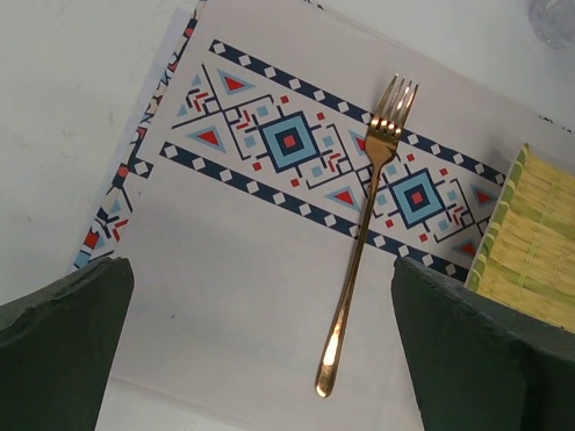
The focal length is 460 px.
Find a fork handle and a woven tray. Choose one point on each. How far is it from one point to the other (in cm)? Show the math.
Fork handle: at (332, 349), depth ≈ 28.4 cm
Woven tray: at (552, 258), depth ≈ 31.1 cm
Difference in the image plane ≈ 16.5 cm
Depth difference = 31.1 - 28.4 = 2.7 cm
Distance = √(difference in the image plane² + depth difference²) = √(16.5² + 2.7²) = 16.7 cm
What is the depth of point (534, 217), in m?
0.31
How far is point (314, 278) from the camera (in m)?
0.29
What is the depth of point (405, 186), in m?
0.31
